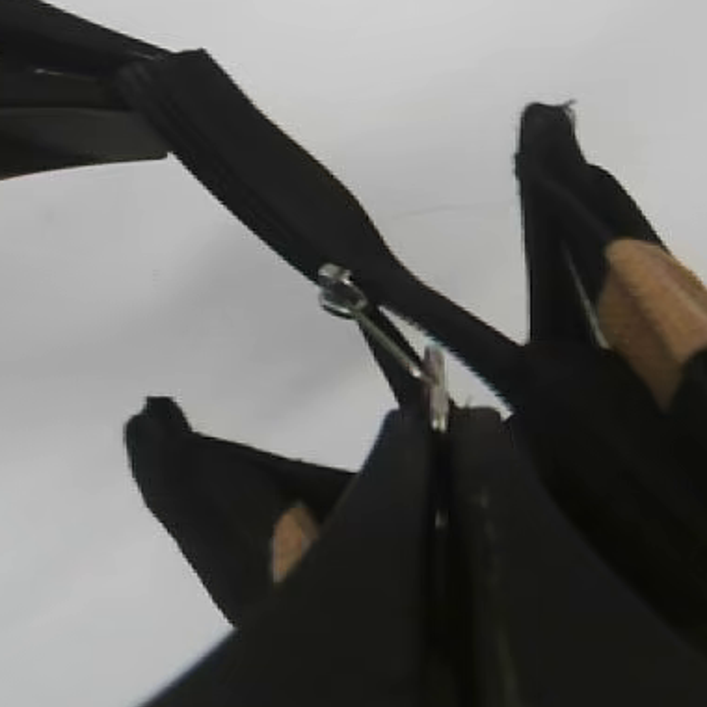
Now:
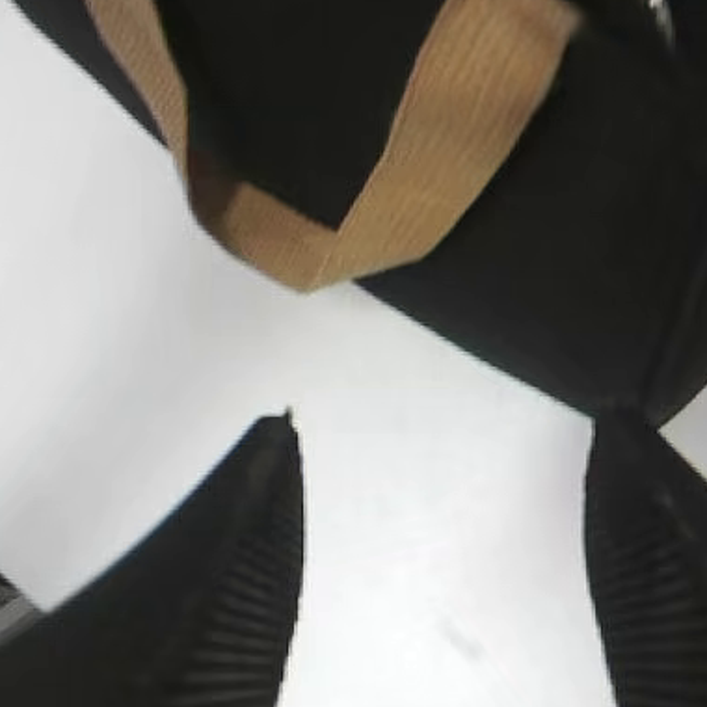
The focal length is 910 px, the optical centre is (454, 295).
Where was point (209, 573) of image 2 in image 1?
on the gripper
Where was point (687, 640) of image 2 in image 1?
on the gripper
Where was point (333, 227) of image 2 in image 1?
out of view
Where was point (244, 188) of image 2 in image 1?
out of view
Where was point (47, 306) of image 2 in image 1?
out of view
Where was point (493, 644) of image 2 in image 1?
out of view
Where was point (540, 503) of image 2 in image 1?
out of view
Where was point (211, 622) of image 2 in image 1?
on the gripper
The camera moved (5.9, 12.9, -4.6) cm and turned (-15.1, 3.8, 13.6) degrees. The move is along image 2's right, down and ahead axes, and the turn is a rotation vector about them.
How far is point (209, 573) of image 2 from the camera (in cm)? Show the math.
Match in image 1: it moves with the camera, so can't triangulate
Depth: about 8.1 cm
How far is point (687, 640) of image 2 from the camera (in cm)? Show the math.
Match in image 1: it moves with the camera, so can't triangulate
Depth: about 8.1 cm
